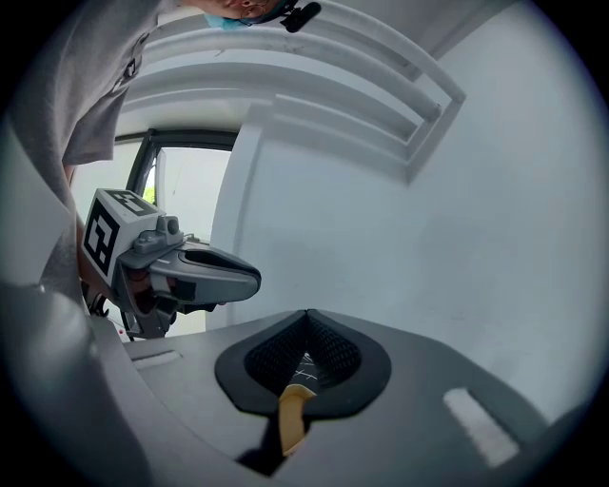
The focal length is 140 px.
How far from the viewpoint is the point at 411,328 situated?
1.996 feet

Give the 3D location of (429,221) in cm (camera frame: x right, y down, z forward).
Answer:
(65.0, -10.2, 62.1)

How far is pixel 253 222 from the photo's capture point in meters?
0.628

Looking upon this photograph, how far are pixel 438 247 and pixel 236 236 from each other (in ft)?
3.131

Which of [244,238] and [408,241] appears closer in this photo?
[244,238]

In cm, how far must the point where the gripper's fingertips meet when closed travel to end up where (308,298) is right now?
62.8

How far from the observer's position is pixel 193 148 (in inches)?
28.77

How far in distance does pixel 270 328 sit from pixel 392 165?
40.36 inches

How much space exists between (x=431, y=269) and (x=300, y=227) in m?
0.692

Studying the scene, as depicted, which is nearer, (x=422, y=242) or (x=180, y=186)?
(x=422, y=242)

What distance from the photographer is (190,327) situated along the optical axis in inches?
32.08

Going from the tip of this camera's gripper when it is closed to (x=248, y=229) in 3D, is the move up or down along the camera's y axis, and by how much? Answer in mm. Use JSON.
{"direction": "up", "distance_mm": 102}

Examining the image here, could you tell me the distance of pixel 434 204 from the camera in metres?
0.593

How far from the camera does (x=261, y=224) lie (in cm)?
63.5

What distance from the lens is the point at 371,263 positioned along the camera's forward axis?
2.463 ft

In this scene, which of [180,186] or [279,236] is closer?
[279,236]

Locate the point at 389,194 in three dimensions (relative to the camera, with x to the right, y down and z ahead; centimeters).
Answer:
(49.1, -27.3, 76.2)

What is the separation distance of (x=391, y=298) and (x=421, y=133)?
1.060 meters

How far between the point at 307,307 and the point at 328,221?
0.447 m

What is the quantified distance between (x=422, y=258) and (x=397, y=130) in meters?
0.806

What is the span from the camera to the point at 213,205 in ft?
2.961

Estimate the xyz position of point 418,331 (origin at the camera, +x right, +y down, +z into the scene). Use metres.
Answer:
(0.584, 0.478, 0.565)

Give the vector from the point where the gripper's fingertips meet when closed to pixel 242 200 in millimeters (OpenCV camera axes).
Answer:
(-274, -229, 477)

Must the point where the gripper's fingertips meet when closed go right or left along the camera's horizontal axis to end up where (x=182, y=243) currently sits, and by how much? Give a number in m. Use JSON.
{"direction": "left", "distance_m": 0.152}

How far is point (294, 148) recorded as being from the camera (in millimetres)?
642
